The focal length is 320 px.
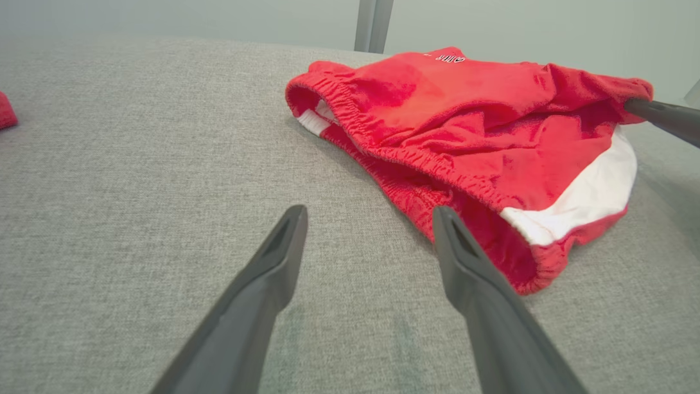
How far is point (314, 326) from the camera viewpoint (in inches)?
5.29

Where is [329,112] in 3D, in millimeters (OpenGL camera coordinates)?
(-14, 58, -213)

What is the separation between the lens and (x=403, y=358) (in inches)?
5.16

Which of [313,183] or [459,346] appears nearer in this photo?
[459,346]

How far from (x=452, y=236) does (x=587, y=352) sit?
119mm

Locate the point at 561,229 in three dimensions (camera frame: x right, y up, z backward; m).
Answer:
(0.107, -0.017, -0.153)

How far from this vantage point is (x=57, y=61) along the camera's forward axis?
263 mm

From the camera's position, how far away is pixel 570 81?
25.2 centimetres

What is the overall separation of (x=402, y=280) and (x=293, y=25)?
61.8cm

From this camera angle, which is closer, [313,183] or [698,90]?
[313,183]

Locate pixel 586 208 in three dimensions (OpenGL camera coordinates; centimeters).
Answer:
(14.2, -0.7, -18.0)

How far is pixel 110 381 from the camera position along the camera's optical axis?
113 mm

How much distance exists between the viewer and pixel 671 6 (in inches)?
26.57

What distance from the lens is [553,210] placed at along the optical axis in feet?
0.577

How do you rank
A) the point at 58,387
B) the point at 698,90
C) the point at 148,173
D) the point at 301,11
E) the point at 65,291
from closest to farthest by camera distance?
the point at 58,387 → the point at 65,291 → the point at 148,173 → the point at 301,11 → the point at 698,90

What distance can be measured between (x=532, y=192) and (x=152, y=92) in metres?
0.275

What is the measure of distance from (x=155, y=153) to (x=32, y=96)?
0.123 m

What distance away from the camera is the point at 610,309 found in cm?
15.8

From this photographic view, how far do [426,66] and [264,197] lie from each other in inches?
6.03

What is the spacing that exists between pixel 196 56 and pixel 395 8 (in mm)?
485

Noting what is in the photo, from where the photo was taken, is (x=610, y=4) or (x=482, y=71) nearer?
(x=482, y=71)

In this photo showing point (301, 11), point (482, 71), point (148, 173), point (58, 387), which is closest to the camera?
point (58, 387)

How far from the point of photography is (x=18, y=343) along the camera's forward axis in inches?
4.56
